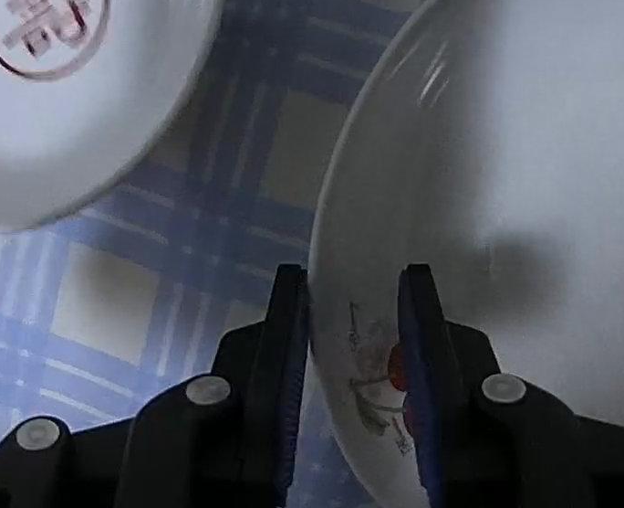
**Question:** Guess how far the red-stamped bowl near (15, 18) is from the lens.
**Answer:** 13.7cm

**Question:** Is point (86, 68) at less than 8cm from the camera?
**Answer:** no

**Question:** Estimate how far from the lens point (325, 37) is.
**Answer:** 14.1cm

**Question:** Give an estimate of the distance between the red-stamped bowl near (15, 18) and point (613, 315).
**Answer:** 19.8cm

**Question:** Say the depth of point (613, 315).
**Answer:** 15.5cm

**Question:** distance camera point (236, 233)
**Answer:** 15.0cm

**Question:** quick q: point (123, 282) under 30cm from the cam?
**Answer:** yes

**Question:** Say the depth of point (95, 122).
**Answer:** 14.2cm

